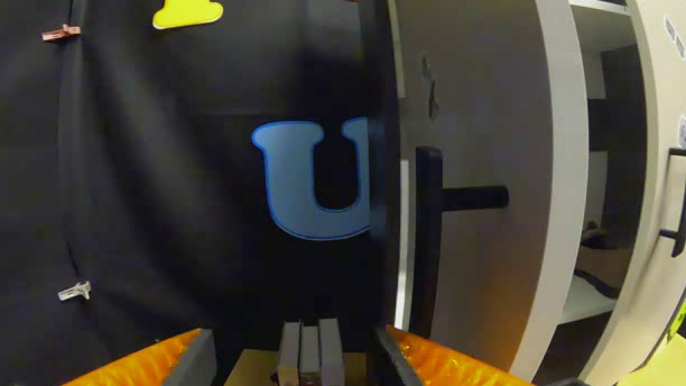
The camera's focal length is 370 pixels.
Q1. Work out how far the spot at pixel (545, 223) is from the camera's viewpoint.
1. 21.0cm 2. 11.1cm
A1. 2. 11.1cm

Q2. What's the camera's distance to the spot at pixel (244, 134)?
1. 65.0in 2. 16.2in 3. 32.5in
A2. 3. 32.5in

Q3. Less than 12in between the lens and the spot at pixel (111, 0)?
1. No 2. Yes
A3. 1. No

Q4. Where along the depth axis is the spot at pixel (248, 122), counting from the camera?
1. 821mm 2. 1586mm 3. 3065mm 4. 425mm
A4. 1. 821mm

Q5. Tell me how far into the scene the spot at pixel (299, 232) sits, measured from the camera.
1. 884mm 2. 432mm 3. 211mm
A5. 1. 884mm

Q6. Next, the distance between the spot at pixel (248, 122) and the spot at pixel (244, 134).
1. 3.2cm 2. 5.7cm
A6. 1. 3.2cm

